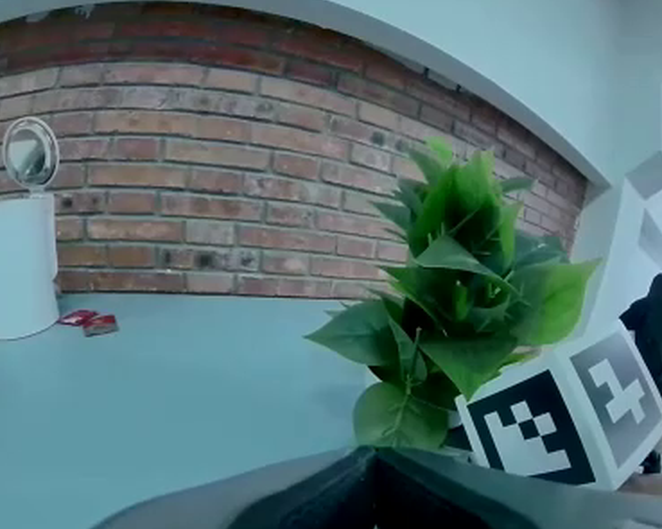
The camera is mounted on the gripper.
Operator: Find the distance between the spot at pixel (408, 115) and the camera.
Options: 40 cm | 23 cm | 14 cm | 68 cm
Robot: 68 cm
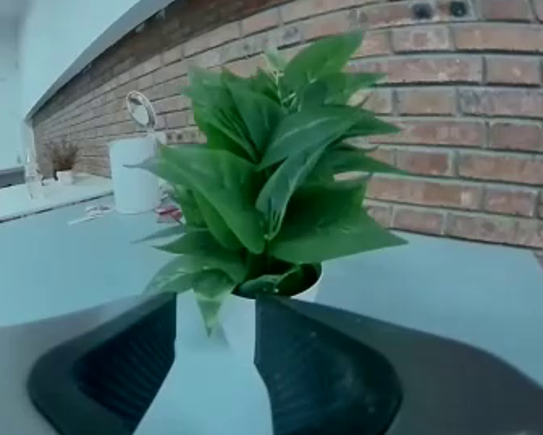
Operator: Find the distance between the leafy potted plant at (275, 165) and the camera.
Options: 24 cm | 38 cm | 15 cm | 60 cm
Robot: 15 cm
